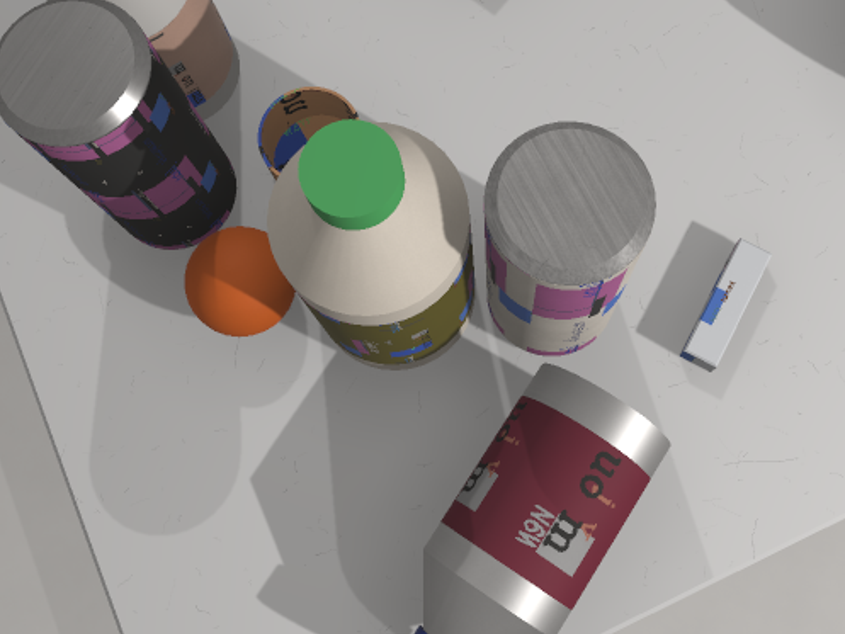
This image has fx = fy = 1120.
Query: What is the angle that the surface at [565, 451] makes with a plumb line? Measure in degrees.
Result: 83 deg
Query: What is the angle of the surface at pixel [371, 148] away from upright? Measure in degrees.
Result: 90 deg
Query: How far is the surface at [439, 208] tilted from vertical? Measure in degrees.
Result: 33 deg
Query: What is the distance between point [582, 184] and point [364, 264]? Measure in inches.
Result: 2.8 inches
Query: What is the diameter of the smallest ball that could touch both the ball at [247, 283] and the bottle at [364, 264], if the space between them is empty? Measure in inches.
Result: 0.2 inches
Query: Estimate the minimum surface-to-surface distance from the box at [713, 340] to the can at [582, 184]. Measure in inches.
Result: 1.3 inches
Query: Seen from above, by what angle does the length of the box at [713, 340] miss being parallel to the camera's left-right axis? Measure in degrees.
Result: 61 deg
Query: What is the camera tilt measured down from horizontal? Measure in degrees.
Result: 78 deg
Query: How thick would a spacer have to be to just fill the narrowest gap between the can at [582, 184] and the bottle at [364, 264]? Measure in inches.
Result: 0.2 inches
